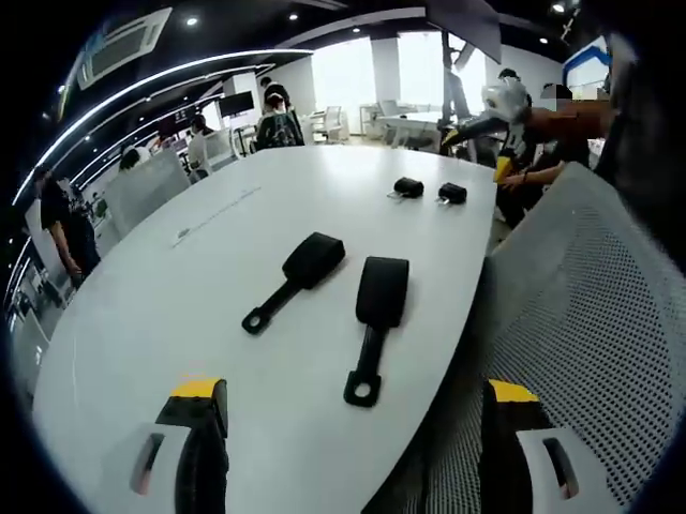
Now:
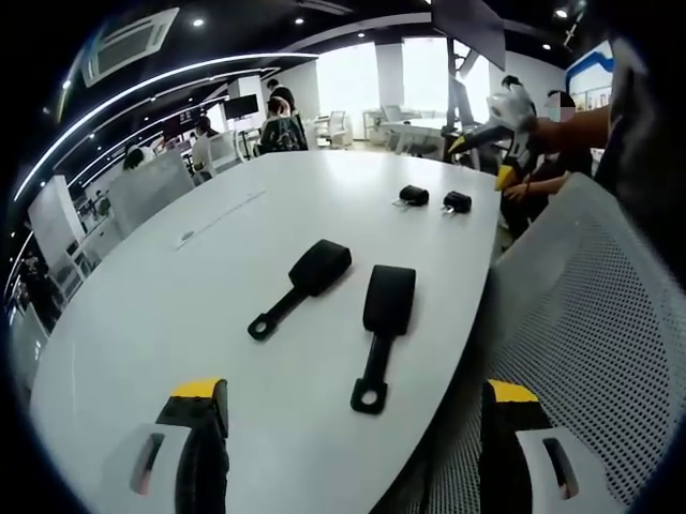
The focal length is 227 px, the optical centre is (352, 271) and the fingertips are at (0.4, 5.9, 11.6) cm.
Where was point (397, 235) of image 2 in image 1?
[392, 226]
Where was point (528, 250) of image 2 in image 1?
[525, 239]
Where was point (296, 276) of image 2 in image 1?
[289, 270]
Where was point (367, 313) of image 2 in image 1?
[359, 304]
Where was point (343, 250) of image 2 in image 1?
[336, 242]
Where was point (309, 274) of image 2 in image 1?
[302, 267]
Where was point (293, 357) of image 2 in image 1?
[286, 350]
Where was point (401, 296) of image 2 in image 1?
[395, 288]
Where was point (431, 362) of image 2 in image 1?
[425, 353]
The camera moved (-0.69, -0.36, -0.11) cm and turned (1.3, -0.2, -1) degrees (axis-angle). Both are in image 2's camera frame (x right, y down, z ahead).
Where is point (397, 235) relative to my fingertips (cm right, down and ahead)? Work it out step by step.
In image 1: (392, 226)
Lens distortion: small
With the camera's turn undone = (392, 226) rotated by (-1.3, 0.2, 1) degrees = (393, 232)
Parallax in x = 393 - 397 = -4 px, too small to triangulate
Depth ≈ 34.0 cm
Right of the camera ≈ 6.9 cm
Down from the camera ≈ -5.5 cm
From the fingertips = (right, down, depth) - fingertips = (6.9, -5.5, 34.0) - (0.4, 5.9, 11.6) = (6.5, -11.4, 22.4) cm
Would closing now pinch that exact spot? no
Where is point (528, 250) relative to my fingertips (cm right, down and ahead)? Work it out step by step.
In image 1: (525, 239)
Lens distortion: too large to triangulate
Depth ≈ 21.0 cm
Right of the camera ≈ 21.1 cm
Down from the camera ≈ -2.5 cm
From the fingertips = (right, down, depth) - fingertips = (21.1, -2.5, 21.0) - (0.4, 5.9, 11.6) = (20.7, -8.4, 9.4) cm
Would closing now pinch that exact spot? no
